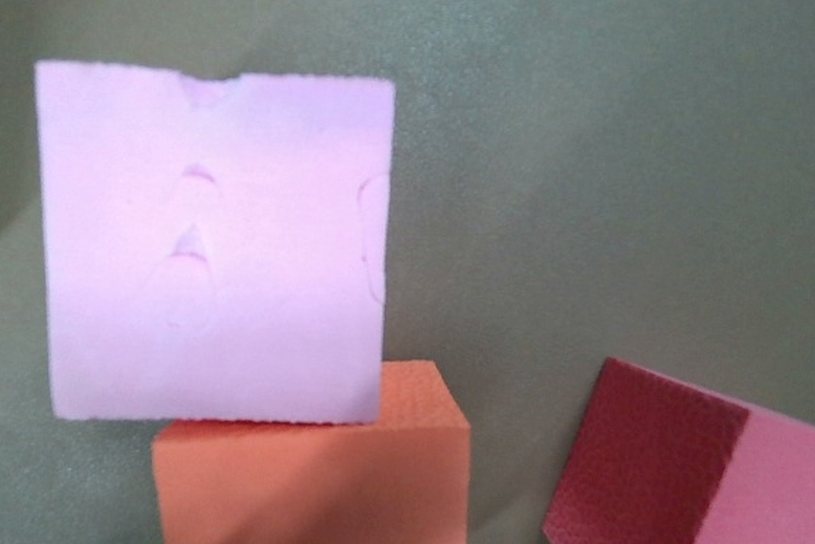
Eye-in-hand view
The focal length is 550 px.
Prompt: If the robot picked up the orange block near [315, 539], which way would it have to carry it in the image to reach the pink block near [215, 209], down or up?
A. down
B. up
Response: B

Prompt: Is the pink block near [215, 209] narrow enough to fit between the fingers when they open to 120 millimeters?
A. Yes
B. No
Response: A

